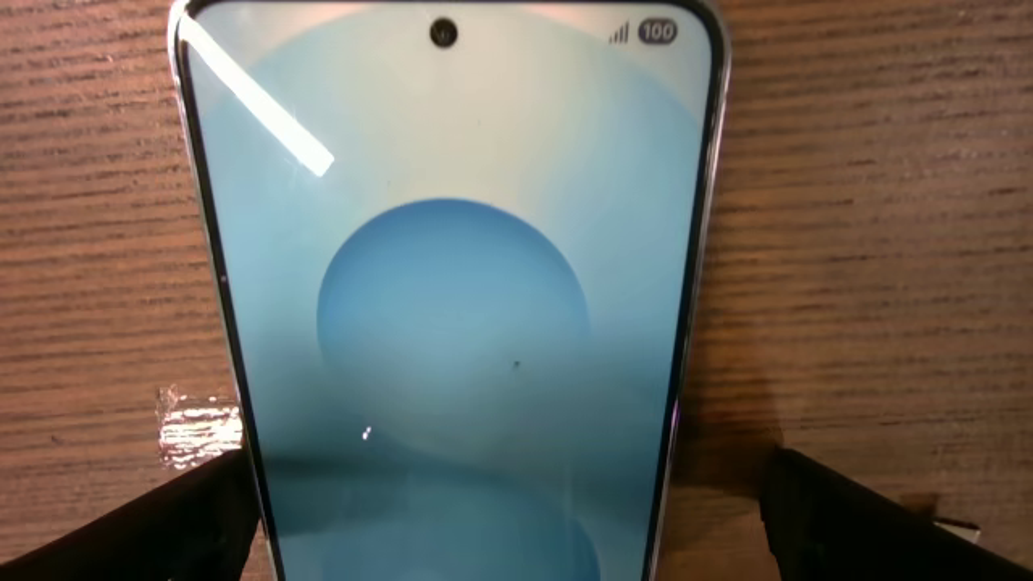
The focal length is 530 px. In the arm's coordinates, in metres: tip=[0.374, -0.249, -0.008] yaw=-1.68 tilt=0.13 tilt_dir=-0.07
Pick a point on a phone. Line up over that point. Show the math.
Phone: at (454, 150)
Spot straight below the gripper: (512, 477)
Error right in the image ≈ -0.008 m
Error up in the image ≈ 0.058 m
Image right, in the arm's axes = (cos(yaw), sin(yaw)) = (cos(-1.68), sin(-1.68)) = (-0.109, -0.994)
Image up, in the arm's axes = (-sin(yaw), cos(yaw)) = (0.994, -0.109)
Move = error right × image right + error up × image up = -0.008 × (-0.109, -0.994) + 0.058 × (0.994, -0.109) = (0.059, 0.002) m
Goal = tip + move = (0.374, -0.249) + (0.059, 0.002) = (0.433, -0.247) m
Length of the move = √(0.059² + 0.002²) = 0.059 m
Lined up to begin with (within 0.02 m)? 0.059 ≥ 0.02, so no
